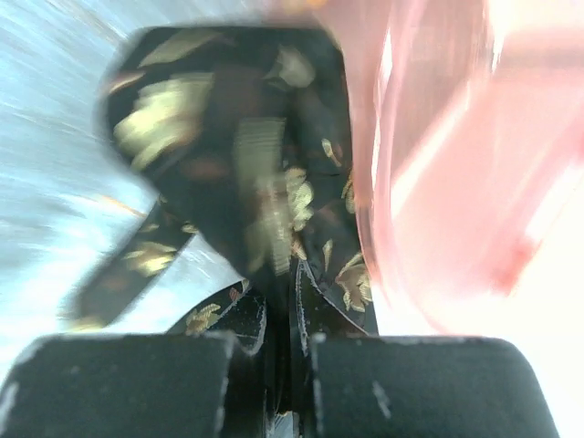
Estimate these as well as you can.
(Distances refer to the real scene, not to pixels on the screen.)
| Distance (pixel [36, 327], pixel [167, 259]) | 9.6cm |
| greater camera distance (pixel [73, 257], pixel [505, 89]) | pixel [505, 89] |
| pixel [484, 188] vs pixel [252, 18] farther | pixel [484, 188] |
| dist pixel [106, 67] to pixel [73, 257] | 12.7cm |
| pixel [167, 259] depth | 27.7cm |
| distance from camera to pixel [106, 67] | 21.7cm |
